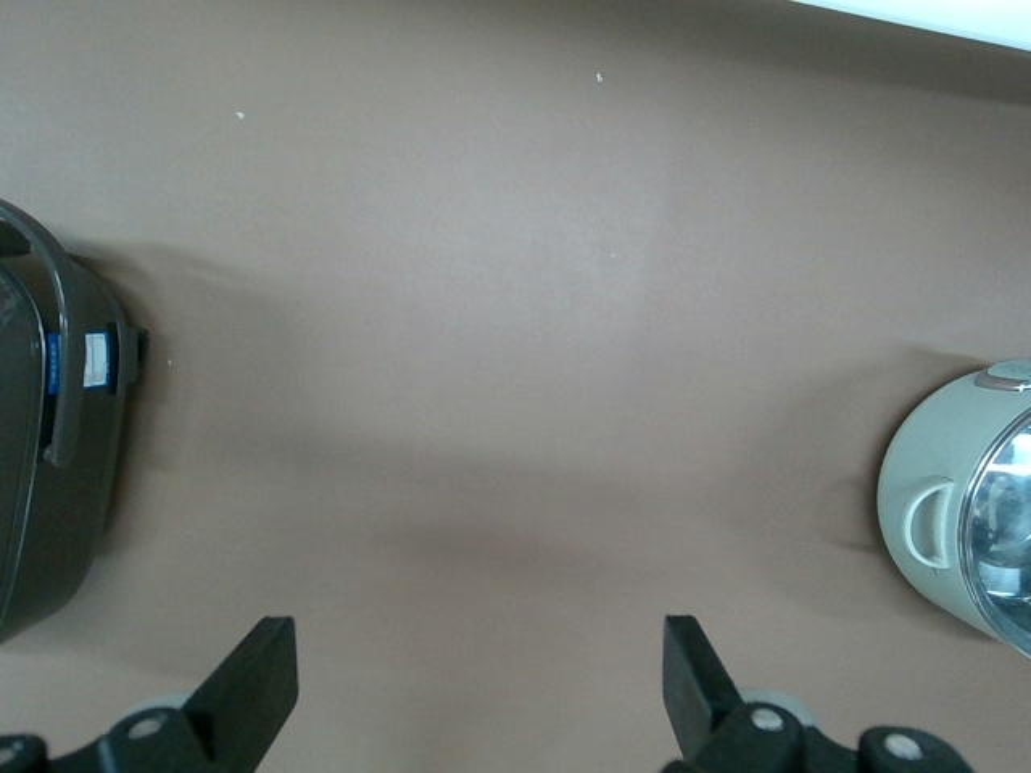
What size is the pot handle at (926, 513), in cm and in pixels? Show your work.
True size: about 7.2 cm
Endpoints: (924, 564), (928, 478)
Size in pixels = sqrt((928 - 924)^2 + (564 - 478)^2) = 86 px
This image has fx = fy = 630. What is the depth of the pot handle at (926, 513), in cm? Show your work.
Depth = focal length * true size / size in pixels = 630 * 7.2 / 86 = 52.7 cm
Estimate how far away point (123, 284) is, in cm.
59.8
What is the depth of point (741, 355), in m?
0.604
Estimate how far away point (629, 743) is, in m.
0.639
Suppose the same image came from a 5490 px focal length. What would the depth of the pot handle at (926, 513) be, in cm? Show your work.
Depth = focal length * true size / size in pixels = 5490 * 7.2 / 86 = 459.6 cm
